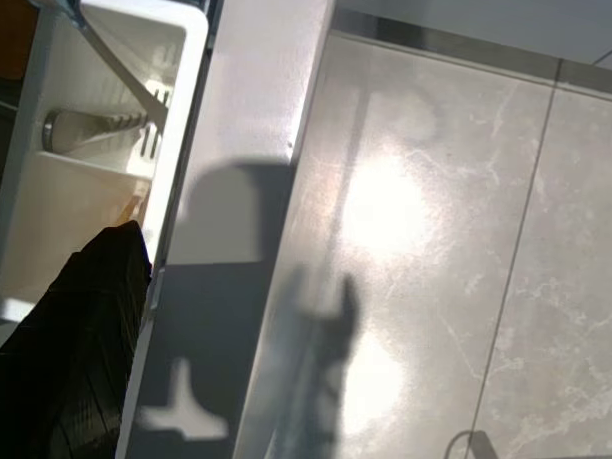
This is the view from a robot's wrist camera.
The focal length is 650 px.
Give the depth of the surface at (x=430, y=124) relative to the camera. No need to be exact.

85 cm

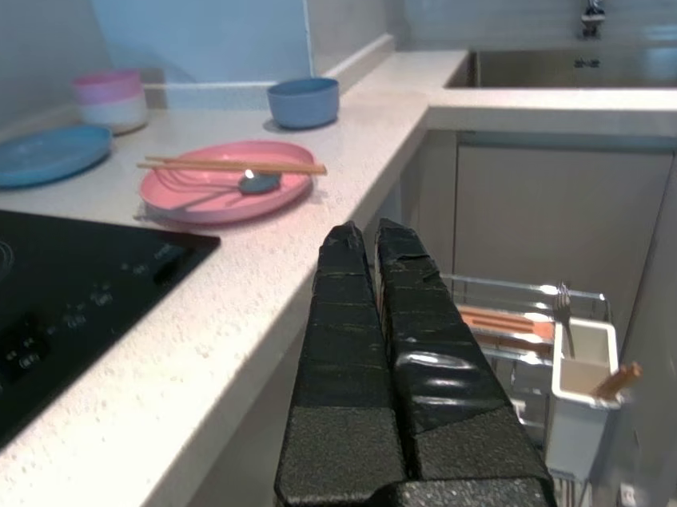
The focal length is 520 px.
Give the depth of the surface at (x=208, y=418) relative to the camera. No need to be exact.

31 cm

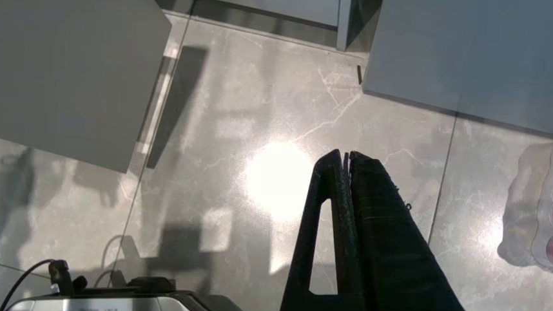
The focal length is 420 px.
Give the depth of the surface at (x=28, y=249) relative to the camera. No need to be exact.

86 cm

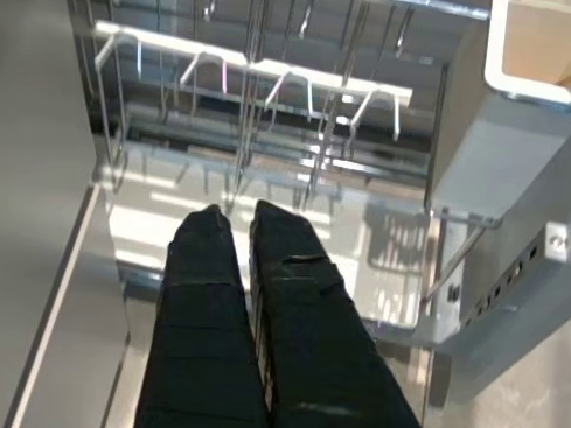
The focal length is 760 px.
Give the depth of the surface at (x=160, y=20) relative to the camera. No need to be exact.

63 cm

